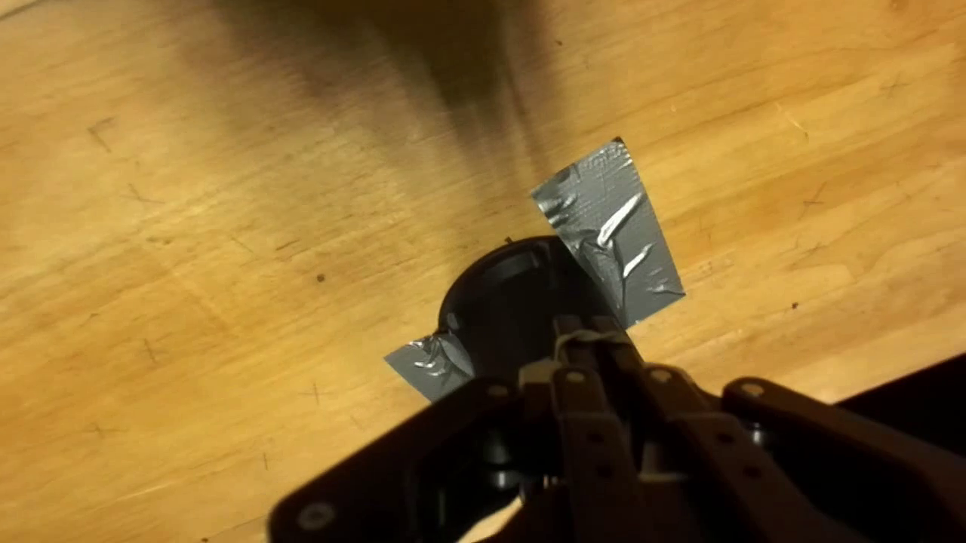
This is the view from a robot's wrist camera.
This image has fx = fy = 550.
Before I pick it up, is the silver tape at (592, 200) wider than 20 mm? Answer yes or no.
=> Yes
